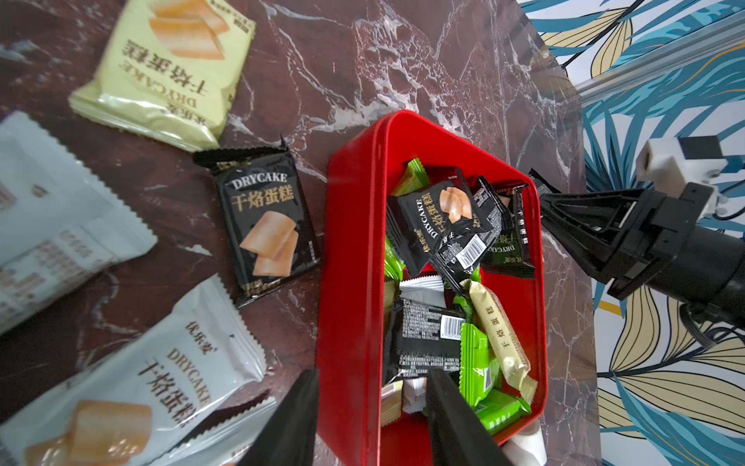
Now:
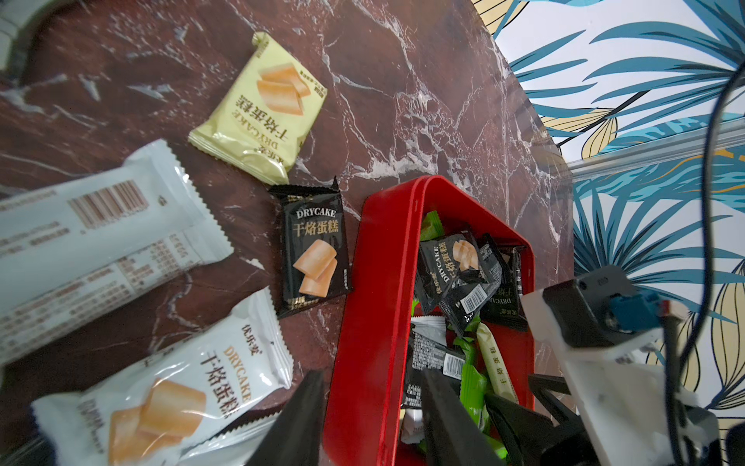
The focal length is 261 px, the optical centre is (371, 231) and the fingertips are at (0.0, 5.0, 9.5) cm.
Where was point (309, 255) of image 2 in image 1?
[259, 231]
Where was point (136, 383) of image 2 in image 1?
[55, 410]
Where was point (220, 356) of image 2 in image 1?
[162, 362]
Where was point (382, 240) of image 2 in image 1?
[352, 201]
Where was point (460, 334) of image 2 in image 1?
[459, 292]
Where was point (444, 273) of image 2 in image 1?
[431, 228]
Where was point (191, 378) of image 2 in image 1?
[128, 393]
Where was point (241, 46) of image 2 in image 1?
out of view
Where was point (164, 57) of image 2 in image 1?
[15, 3]
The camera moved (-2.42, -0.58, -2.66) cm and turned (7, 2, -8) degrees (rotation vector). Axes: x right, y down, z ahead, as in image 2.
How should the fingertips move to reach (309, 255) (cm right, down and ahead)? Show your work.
Match in image 1: (259, 231)
Lens distortion: small
Corrected for the turn = (259, 231) rotated by (-7, -2, 8) degrees = (246, 247)
Shift in x = 246 - 309 = -63 px
Pixels from centre = 246 - 371 = -125 px
Depth = (focal length * move right - pixels from centre * move ahead) / shift = (261 * (-2.42) - (-125) * (-2.66)) / (-63) = (-631.62 - 332.5) / (-63) = -964.12 / (-63) = 15.3 cm
Right of the camera = (x - centre x) * depth / focal length = (309 - 371) * 15.3 / 261 = -3.6 cm
Down from the camera = (y - centre y) * depth / focal length = (255 - 231) * 15.3 / 261 = 1.4 cm
Offset = (right, down, depth) - fingertips = (-3.6, 1.4, 15.3) - (0.0, 5.0, 9.5) = (-3.6, -3.6, 5.8) cm
If I closed now, would that point be between the fingertips? no
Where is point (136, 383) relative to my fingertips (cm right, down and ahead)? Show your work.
Match in image 1: (55, 410)
Lens distortion: small
Corrected for the turn = (55, 410) rotated by (-7, -2, 8) degrees = (-27, 417)
Shift in x = -27 - 136 = -163 px
Pixels from centre = -27 - 371 = -398 px
Depth = (focal length * move right - pixels from centre * move ahead) / shift = (261 * (-2.42) - (-398) * (-2.66)) / (-163) = (-631.62 - 1058.68) / (-163) = -1690.3 / (-163) = 10.4 cm
Right of the camera ≈ -9.4 cm
Down from the camera ≈ 5.7 cm
Offset = (right, down, depth) - fingertips = (-9.4, 5.7, 10.4) - (0.0, 5.0, 9.5) = (-9.4, 0.7, 0.9) cm
If I closed now, would that point be between the fingertips? no
